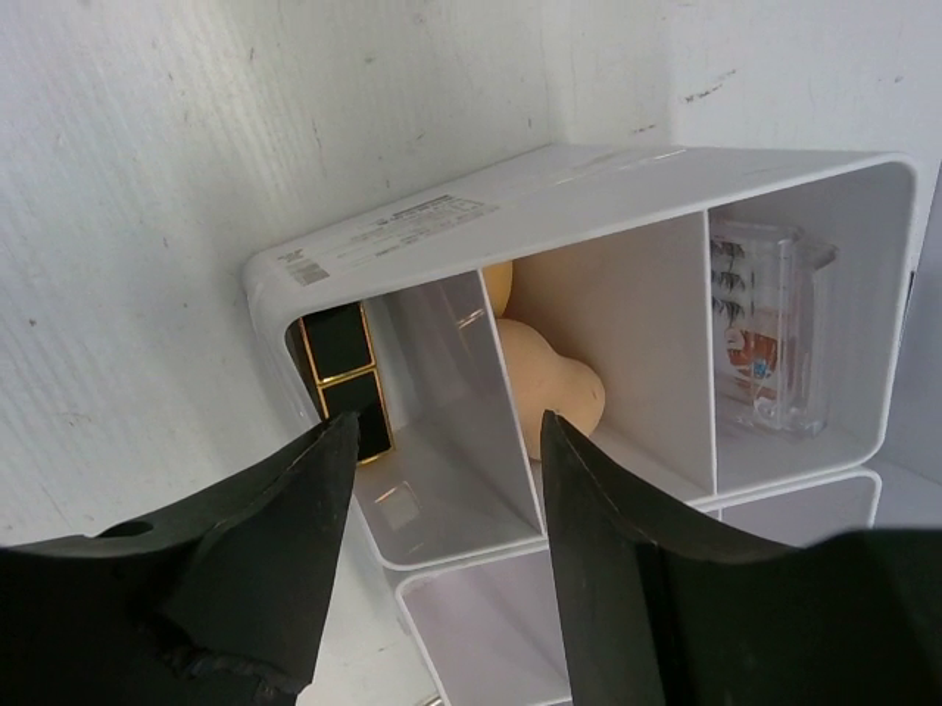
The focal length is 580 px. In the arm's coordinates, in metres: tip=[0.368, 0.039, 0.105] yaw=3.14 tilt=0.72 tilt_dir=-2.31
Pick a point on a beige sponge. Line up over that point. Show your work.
Beige sponge: at (552, 383)
Going straight down, the gripper lands at: (372, 360)
Error right in the image ~ 0.050 m
Error up in the image ~ -0.007 m
Image right, in the arm's axes = (cos(yaw), sin(yaw)) = (cos(3.14), sin(3.14)) = (-1.000, 0.002)
Image up, in the arm's axes = (-sin(yaw), cos(yaw)) = (-0.002, -1.000)
Move = error right * image right + error up * image up = 0.050 * (-1.000, 0.002) + (-0.007) * (-0.002, -1.000) = (-0.050, 0.007) m
Goal = tip + move = (0.368, 0.039) + (-0.050, 0.007) = (0.318, 0.046) m
Distance to move = sqrt((-0.050)**2 + 0.007**2) = 0.050 m
Lined up before moving (within 0.02 m)? 0.050 >= 0.02, so no
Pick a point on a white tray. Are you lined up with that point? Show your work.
White tray: at (589, 169)
Going straight down, the gripper lands at: (372, 360)
Error right in the image ~ 0.068 m
Error up in the image ~ 0.060 m
Image right, in the arm's axes = (cos(yaw), sin(yaw)) = (cos(3.14), sin(3.14)) = (-1.000, 0.002)
Image up, in the arm's axes = (-sin(yaw), cos(yaw)) = (-0.002, -1.000)
Move = error right * image right + error up * image up = 0.068 * (-1.000, 0.002) + 0.060 * (-0.002, -1.000) = (-0.068, -0.060) m
Goal = tip + move = (0.368, 0.039) + (-0.068, -0.060) = (0.300, -0.021) m
Distance to move = sqrt((-0.068)**2 + (-0.060)**2) = 0.091 m
Lined up (within 0.02 m)? 0.091 >= 0.02, so no
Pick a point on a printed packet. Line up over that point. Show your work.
Printed packet: at (766, 324)
Going straight down, the gripper lands at: (372, 360)
Error right in the image ~ 0.095 m
Error up in the image ~ 0.019 m
Image right, in the arm's axes = (cos(yaw), sin(yaw)) = (cos(3.14), sin(3.14)) = (-1.000, 0.002)
Image up, in the arm's axes = (-sin(yaw), cos(yaw)) = (-0.002, -1.000)
Move = error right * image right + error up * image up = 0.095 * (-1.000, 0.002) + 0.019 * (-0.002, -1.000) = (-0.095, -0.019) m
Goal = tip + move = (0.368, 0.039) + (-0.095, -0.019) = (0.273, 0.020) m
Distance to move = sqrt((-0.095)**2 + (-0.019)**2) = 0.097 m
Lined up before moving (within 0.02 m)? 0.097 >= 0.02, so no
